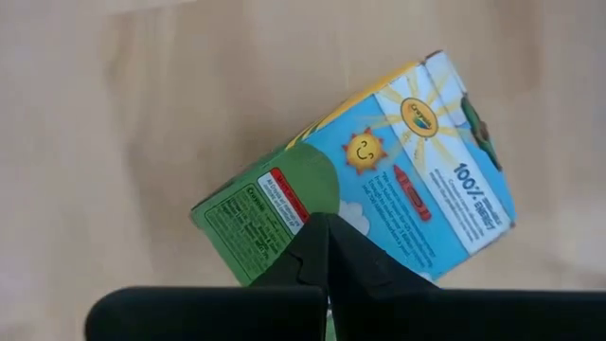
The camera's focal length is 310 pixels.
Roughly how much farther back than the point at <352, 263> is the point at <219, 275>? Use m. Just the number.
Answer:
0.058
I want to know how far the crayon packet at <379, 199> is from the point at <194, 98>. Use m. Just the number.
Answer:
0.079
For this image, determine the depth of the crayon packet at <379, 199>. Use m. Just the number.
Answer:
0.111
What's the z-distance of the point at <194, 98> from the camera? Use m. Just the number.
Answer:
0.118
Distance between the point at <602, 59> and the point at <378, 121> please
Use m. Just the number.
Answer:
0.115
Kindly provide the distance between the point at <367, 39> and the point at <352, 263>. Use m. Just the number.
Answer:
0.093
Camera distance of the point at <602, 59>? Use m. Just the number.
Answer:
0.136
